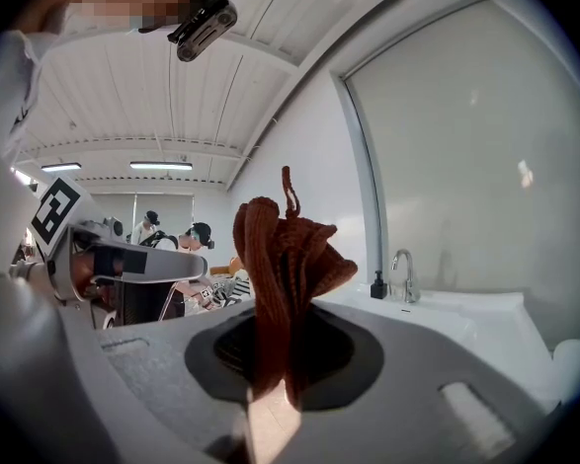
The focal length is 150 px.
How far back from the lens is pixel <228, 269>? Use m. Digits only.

3.109

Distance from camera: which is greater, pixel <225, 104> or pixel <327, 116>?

pixel <225, 104>

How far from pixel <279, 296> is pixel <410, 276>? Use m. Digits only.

0.752

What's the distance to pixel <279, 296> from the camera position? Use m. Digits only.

0.074

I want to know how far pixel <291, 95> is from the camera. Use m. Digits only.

1.456

